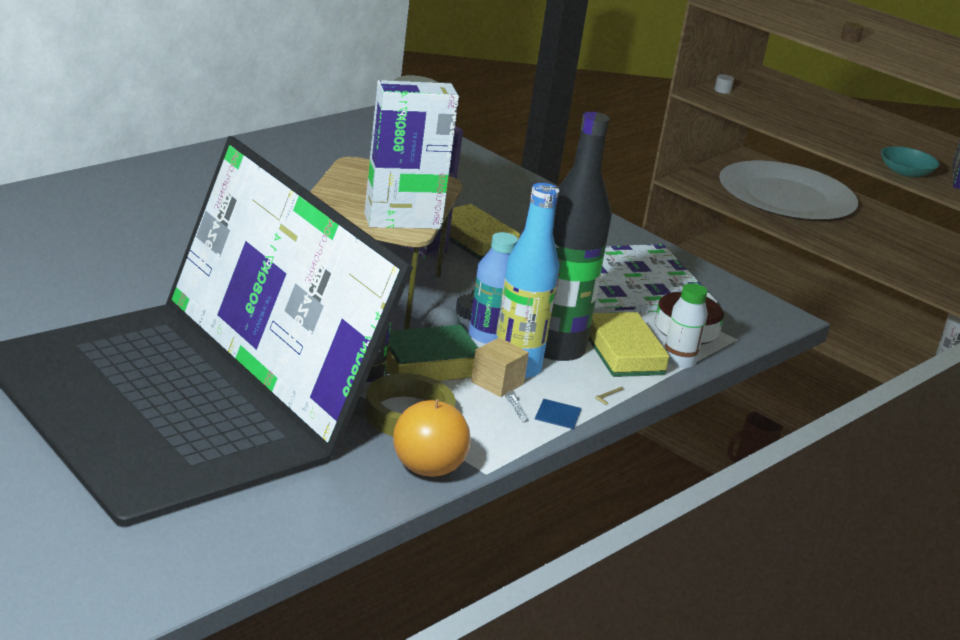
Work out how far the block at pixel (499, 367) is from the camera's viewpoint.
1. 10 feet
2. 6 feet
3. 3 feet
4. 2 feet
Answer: 2
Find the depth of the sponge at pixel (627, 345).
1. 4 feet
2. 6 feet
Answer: 2
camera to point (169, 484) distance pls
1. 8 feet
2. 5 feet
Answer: 2
